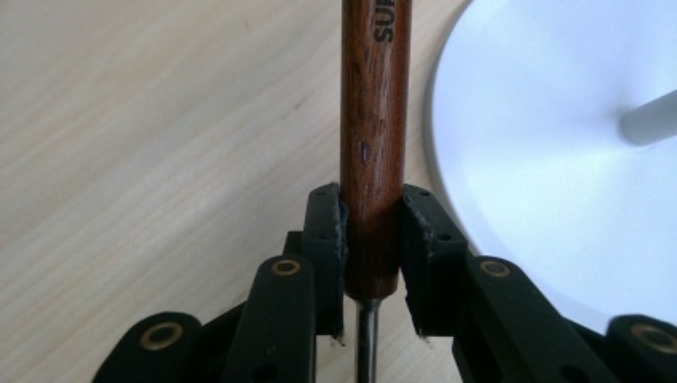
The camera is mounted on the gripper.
(1) Ranking the wooden-handled spoon located at (372, 160) and the spot at pixel (636, 222) by distance from the camera, which comes out farther?
Solution: spot at pixel (636, 222)
(2) Give me the depth of the spot at pixel (158, 173). Answer in millimetres. Number only.
Solution: 175
(3) Who is nearer to the camera, the spot at pixel (652, 27) or the spot at pixel (83, 364)?
Solution: spot at pixel (83, 364)
(4) Estimate the distance from the camera to the spot at pixel (588, 229). Answer in millimetres. Number only.
Solution: 167
(5) Give the depth of the spot at pixel (644, 286) relative to the camera. Answer in millimetres. Number only.
Solution: 163
(6) I'd like the distance from the camera to the spot at pixel (32, 208). Answer in millimetres. Number only.
Solution: 171
(7) Estimate the real-world distance between the wooden-handled spoon located at (372, 160) and the spot at pixel (158, 173). Answer in millimetres. Number only.
Solution: 135
